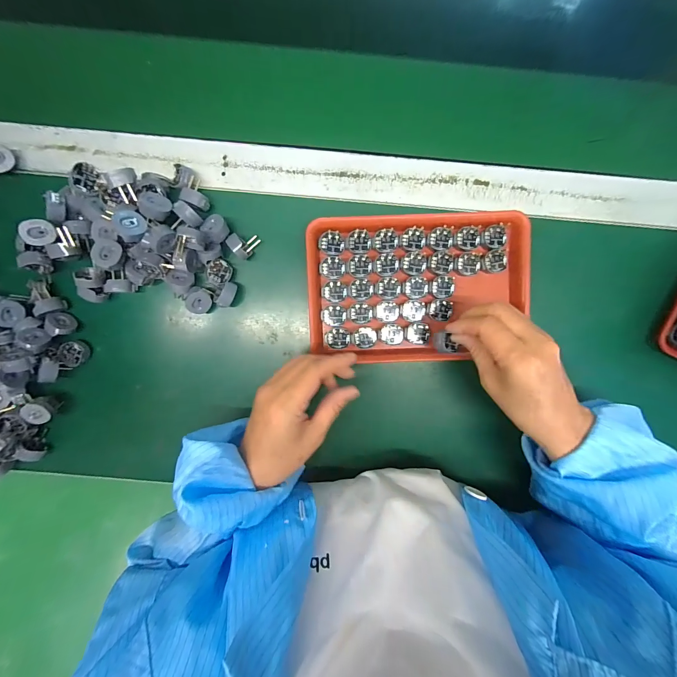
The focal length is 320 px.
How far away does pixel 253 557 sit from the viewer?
25.6cm

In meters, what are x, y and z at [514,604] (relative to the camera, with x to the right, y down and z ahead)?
(0.108, 0.162, 0.193)

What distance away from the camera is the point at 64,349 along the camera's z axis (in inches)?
13.84

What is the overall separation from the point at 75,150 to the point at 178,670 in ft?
1.57

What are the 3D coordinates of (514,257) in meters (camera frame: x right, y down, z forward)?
(0.194, -0.090, 0.350)

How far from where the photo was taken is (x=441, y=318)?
35.6 cm

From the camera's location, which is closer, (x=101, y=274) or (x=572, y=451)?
(x=572, y=451)

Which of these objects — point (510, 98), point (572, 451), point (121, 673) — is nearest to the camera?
point (121, 673)

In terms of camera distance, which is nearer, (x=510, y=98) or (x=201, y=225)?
(x=201, y=225)

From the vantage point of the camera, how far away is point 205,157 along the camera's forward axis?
349mm

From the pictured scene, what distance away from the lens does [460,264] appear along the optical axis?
351 mm

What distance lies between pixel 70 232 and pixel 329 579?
0.41m

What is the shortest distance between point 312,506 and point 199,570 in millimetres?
107

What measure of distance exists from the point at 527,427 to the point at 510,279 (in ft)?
0.56

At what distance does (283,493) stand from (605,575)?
0.845 feet

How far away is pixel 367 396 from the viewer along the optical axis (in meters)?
0.36

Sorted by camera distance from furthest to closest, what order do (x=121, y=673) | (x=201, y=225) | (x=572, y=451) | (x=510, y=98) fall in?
(x=510, y=98), (x=201, y=225), (x=572, y=451), (x=121, y=673)

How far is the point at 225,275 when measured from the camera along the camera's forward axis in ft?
1.15

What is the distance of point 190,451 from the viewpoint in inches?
10.55

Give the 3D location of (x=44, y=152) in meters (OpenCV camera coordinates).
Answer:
(-0.324, -0.205, 0.349)

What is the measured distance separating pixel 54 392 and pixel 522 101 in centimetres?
78.0

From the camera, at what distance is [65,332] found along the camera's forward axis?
1.132 ft
